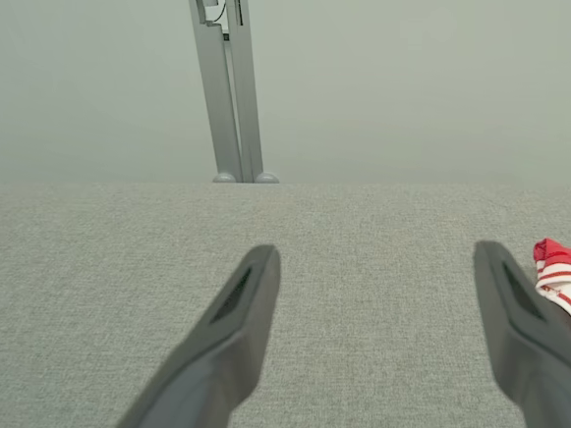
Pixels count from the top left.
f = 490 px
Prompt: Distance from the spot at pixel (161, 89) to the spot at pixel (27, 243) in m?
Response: 0.412 m

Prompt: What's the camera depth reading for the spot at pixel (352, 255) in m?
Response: 0.361 m

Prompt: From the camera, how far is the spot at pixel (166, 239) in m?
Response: 0.394 m

